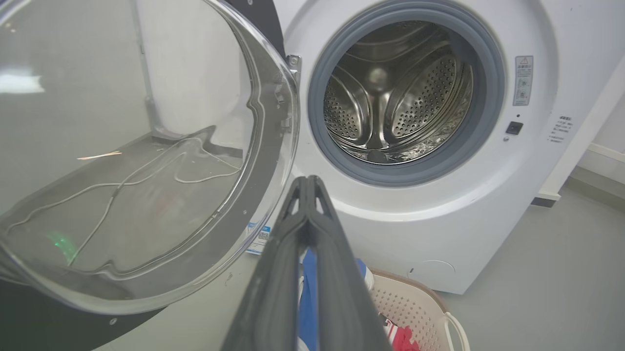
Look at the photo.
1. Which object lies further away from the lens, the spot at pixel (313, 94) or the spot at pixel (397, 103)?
the spot at pixel (397, 103)
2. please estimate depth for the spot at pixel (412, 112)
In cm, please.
82.3 cm
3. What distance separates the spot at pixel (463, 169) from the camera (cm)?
47.6 cm
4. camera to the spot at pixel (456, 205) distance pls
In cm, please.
50.2 cm
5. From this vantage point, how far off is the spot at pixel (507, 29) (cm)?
35.2 cm
